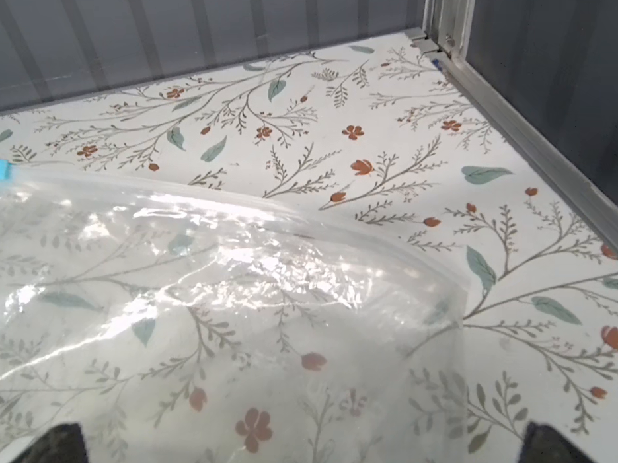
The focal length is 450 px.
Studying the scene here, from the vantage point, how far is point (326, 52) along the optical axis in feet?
1.399

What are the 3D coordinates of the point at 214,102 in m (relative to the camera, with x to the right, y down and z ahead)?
(-0.084, -0.108, 0.383)

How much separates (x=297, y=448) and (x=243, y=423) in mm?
27

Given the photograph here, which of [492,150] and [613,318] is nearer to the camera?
[613,318]

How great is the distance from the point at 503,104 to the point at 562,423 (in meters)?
0.310

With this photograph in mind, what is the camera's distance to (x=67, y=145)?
360mm

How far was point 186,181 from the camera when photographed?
31.8cm

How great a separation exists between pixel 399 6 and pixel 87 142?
34.1 centimetres

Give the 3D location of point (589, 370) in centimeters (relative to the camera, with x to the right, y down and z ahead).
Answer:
(12.8, 5.8, 21.0)

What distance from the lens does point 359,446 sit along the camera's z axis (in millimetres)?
198

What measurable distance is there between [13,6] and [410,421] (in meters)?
0.445

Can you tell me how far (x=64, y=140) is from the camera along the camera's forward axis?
36.3cm

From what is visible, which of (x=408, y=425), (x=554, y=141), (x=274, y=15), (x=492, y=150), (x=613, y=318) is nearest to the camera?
(x=408, y=425)

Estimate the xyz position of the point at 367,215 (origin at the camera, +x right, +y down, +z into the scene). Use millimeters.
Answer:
(37, -10, 283)

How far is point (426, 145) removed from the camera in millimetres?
322

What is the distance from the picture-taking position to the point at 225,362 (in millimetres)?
227

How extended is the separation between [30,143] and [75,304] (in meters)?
0.183

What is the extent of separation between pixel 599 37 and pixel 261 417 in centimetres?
32.1

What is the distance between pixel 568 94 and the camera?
0.348 meters

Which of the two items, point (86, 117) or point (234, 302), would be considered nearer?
point (234, 302)

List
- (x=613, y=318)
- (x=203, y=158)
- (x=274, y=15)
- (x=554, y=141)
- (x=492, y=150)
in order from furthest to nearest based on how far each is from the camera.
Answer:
(x=274, y=15)
(x=554, y=141)
(x=203, y=158)
(x=492, y=150)
(x=613, y=318)

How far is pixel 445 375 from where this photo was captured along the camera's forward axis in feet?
0.702

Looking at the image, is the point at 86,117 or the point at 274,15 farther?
the point at 274,15
